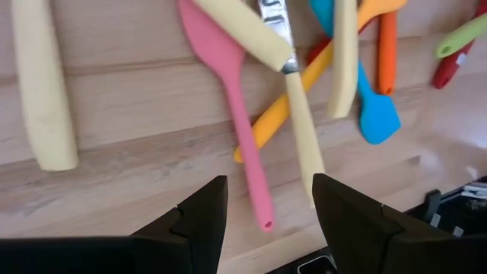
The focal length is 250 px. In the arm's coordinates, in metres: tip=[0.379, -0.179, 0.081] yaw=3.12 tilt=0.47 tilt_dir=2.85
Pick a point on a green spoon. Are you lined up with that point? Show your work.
Green spoon: at (470, 30)
Spot straight below the gripper: (211, 122)
Gap right in the image ~ 0.230 m
Gap up in the image ~ 0.054 m
Image right, in the arm's axes = (cos(yaw), sin(yaw)) = (cos(3.12), sin(3.12)) = (-1.000, 0.022)
Image up, in the arm's axes = (-sin(yaw), cos(yaw)) = (-0.022, -1.000)
Move = gap right * image right + gap up * image up = 0.230 * (-1.000, 0.022) + 0.054 * (-0.022, -1.000) = (-0.231, -0.049) m
New position = tip + move = (0.379, -0.179) + (-0.231, -0.049) = (0.148, -0.228) m
Length of the move = sqrt((-0.231)**2 + (-0.049)**2) = 0.236 m
Lined up (within 0.02 m)? 0.236 >= 0.02, so no
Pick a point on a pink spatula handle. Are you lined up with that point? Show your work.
Pink spatula handle: at (259, 192)
Spot straight below the gripper: (211, 122)
Gap right in the image ~ 0.027 m
Gap up in the image ~ -0.054 m
Image right, in the arm's axes = (cos(yaw), sin(yaw)) = (cos(3.12), sin(3.12)) = (-1.000, 0.022)
Image up, in the arm's axes = (-sin(yaw), cos(yaw)) = (-0.022, -1.000)
Move = gap right * image right + gap up * image up = 0.027 * (-1.000, 0.022) + (-0.054) * (-0.022, -1.000) = (-0.026, 0.055) m
New position = tip + move = (0.379, -0.179) + (-0.026, 0.055) = (0.353, -0.124) m
Length of the move = sqrt((-0.026)**2 + 0.055**2) = 0.061 m
Lined up (within 0.02 m)? 0.061 >= 0.02, so no
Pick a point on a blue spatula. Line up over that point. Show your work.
Blue spatula: at (379, 118)
Spot straight below the gripper: (211, 122)
Gap right in the image ~ 0.159 m
Gap up in the image ~ -0.021 m
Image right, in the arm's axes = (cos(yaw), sin(yaw)) = (cos(3.12), sin(3.12)) = (-1.000, 0.022)
Image up, in the arm's axes = (-sin(yaw), cos(yaw)) = (-0.022, -1.000)
Move = gap right * image right + gap up * image up = 0.159 * (-1.000, 0.022) + (-0.021) * (-0.022, -1.000) = (-0.159, 0.024) m
New position = tip + move = (0.379, -0.179) + (-0.159, 0.024) = (0.220, -0.155) m
Length of the move = sqrt((-0.159)**2 + 0.024**2) = 0.161 m
Lined up already (within 0.02 m)? 0.161 >= 0.02, so no
